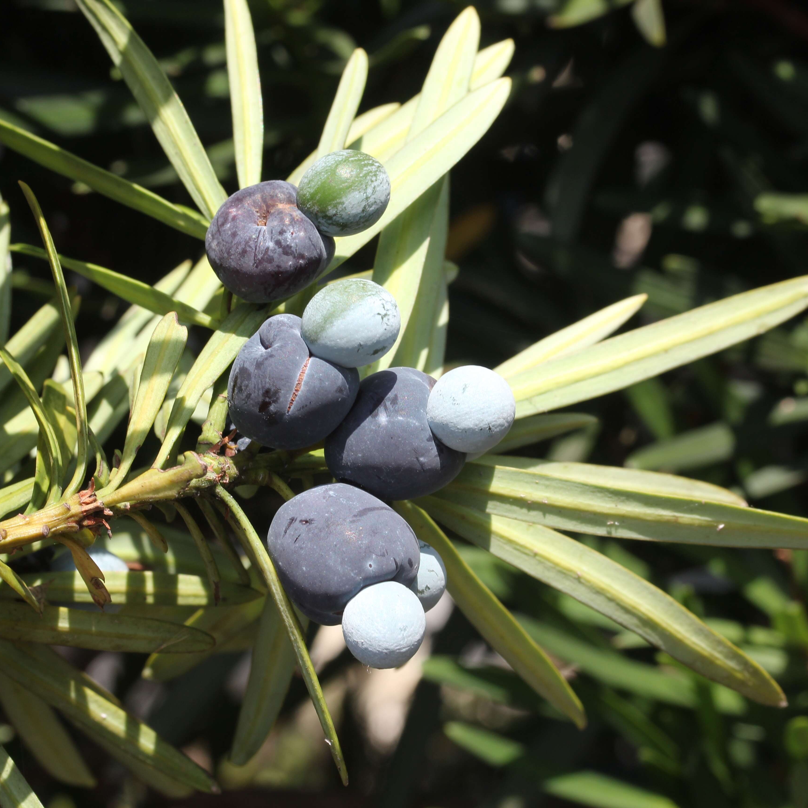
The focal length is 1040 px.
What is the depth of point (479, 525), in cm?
14.7
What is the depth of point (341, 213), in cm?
13.1
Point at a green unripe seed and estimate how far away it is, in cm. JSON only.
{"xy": [344, 192], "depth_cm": 12.9}
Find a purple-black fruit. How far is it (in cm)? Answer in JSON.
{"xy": [339, 548], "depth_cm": 12.4}
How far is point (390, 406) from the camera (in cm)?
13.2
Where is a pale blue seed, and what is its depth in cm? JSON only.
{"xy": [350, 322], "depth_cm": 12.5}
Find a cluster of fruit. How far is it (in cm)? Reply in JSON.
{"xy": [346, 409], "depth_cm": 13.1}
